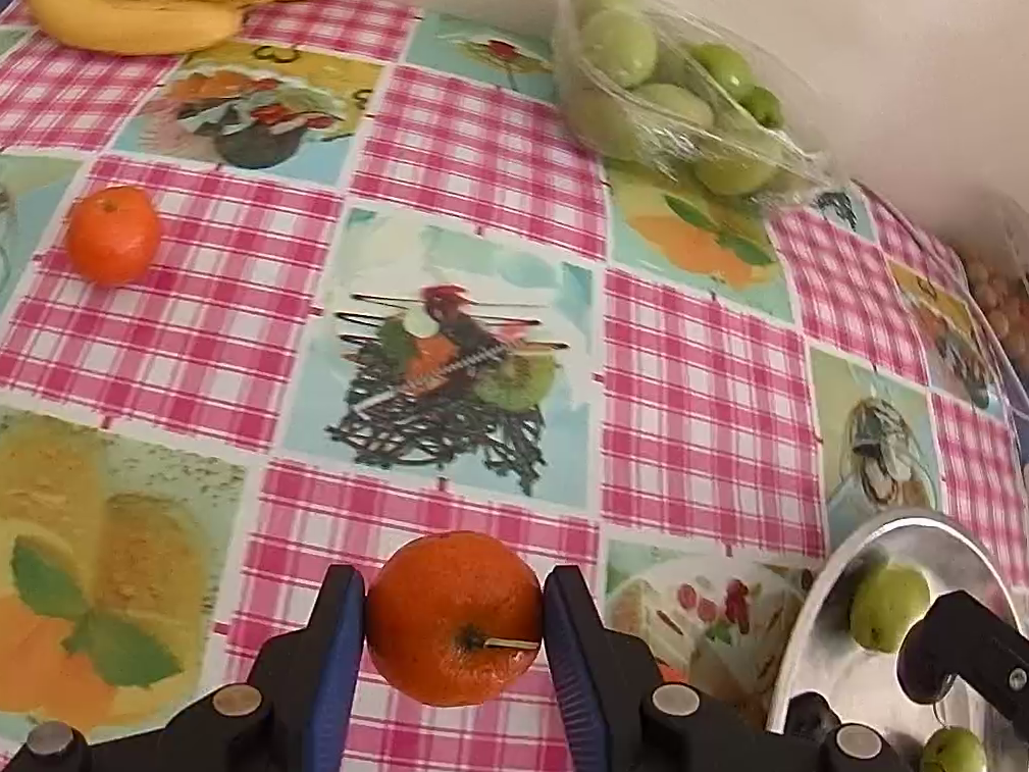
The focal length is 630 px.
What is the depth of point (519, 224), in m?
0.278
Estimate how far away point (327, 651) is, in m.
0.091
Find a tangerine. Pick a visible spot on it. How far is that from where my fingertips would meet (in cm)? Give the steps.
Where the fingertips would meet: pixel (447, 586), depth ≈ 13.1 cm
Tangerine: pixel (448, 595), depth ≈ 11.3 cm
Ahead = object depth - fingertip depth = 11.3 - 13.1 = -1.8 cm
Right of the fingertips ≈ 0.0 cm
Down from the fingertips ≈ -0.3 cm
Total distance = √(ahead² + right² + down²) = √((-1.8)² + 0.0² + (-0.3)²) = 1.8 cm
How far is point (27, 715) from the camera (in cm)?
15.3
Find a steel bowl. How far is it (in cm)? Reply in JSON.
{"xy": [827, 664], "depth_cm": 22.5}
